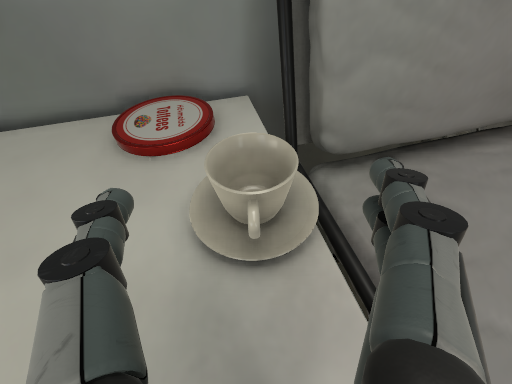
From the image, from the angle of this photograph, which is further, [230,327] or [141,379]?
[230,327]

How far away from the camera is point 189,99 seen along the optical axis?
46.7 cm

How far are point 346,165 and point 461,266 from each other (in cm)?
39.0

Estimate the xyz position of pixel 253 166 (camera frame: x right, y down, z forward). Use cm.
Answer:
(-0.3, -3.3, 28.6)

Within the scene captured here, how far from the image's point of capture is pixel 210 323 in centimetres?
20.6

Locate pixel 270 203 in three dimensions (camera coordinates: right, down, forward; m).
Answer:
(0.014, 0.011, 0.219)

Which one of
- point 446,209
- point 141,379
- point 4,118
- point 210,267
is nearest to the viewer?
point 141,379

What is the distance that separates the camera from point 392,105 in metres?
0.36

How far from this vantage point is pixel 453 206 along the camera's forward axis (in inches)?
13.65

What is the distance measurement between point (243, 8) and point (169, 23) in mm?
137

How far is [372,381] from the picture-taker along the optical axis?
0.123 feet

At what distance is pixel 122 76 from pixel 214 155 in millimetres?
347

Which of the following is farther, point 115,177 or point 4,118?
point 4,118

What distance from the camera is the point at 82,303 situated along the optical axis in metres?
0.06

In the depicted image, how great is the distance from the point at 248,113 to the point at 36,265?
1.288ft

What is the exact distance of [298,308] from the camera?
21.3cm

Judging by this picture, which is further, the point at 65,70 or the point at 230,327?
the point at 65,70

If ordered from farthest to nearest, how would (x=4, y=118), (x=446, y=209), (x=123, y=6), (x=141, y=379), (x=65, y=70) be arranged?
1. (x=4, y=118)
2. (x=65, y=70)
3. (x=123, y=6)
4. (x=446, y=209)
5. (x=141, y=379)

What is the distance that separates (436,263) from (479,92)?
0.51 m

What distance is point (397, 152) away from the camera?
45.1 cm

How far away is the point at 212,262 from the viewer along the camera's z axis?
246mm

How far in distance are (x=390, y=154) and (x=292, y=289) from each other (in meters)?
0.36

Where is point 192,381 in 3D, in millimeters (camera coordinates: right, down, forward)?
(-51, 152, 179)
